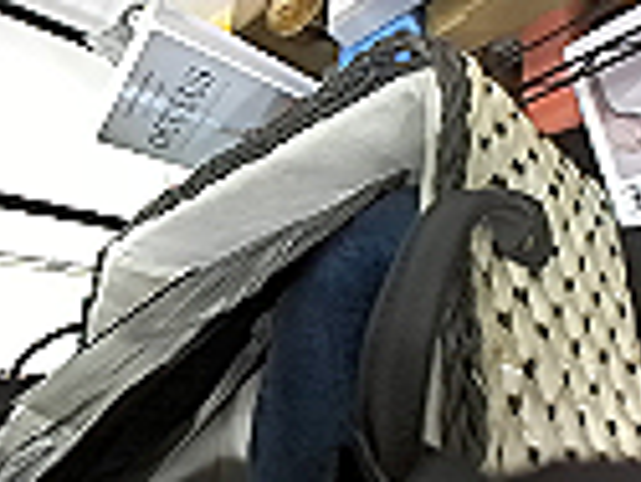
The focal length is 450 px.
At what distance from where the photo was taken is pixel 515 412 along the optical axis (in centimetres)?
17.5

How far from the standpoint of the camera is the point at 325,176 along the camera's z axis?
281 millimetres

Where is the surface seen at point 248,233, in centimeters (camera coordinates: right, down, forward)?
(-5.3, -0.6, 32.6)

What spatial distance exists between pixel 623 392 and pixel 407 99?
7.16 inches

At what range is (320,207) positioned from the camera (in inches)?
11.70

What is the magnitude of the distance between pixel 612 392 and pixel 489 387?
99mm

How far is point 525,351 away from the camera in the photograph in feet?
0.611

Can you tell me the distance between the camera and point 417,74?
0.221 meters

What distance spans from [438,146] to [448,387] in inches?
3.98

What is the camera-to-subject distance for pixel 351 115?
0.246 metres

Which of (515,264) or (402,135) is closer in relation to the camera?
(515,264)

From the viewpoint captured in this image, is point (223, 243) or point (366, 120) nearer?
point (366, 120)

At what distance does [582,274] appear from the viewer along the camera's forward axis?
23.1 centimetres

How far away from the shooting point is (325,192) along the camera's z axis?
0.950ft

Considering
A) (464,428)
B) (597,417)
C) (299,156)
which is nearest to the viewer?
(464,428)

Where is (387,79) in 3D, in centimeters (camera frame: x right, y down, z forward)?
(3.4, -8.3, 23.1)

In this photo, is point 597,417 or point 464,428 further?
point 597,417

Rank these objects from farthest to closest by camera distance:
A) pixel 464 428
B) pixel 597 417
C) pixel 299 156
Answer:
pixel 299 156, pixel 597 417, pixel 464 428

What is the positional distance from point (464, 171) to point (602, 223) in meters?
0.124

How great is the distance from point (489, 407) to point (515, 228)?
0.238 ft

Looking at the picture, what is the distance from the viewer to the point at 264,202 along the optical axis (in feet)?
0.997

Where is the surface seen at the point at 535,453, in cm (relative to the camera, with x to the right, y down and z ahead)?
(8.3, 8.2, 17.5)

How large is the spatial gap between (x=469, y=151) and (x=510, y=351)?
84 millimetres
